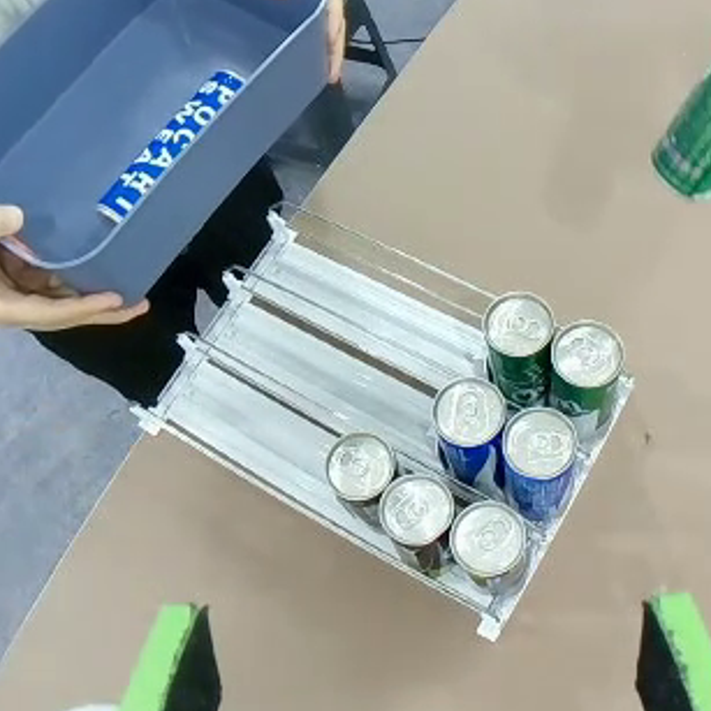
1. I'm curious how wide the blue can at (543, 434) is. Measure in centimeters. Answer in a sentence.
The real-world width of the blue can at (543, 434) is close to 4.5 cm.
2. how far away is the blue can at (543, 434) from the smooth blue rectangular bin at (172, 5)
Measure in centimeters. Answer in a sentence.
Taking depth into account, the smooth blue rectangular bin at (172, 5) and the blue can at (543, 434) are 46.8 cm apart.
3. What's the z-distance of the smooth blue rectangular bin at (172, 5) from the camera in centimeters? Answer in a sentence.
The distance from the camera to the smooth blue rectangular bin at (172, 5) is 64.5 cm.
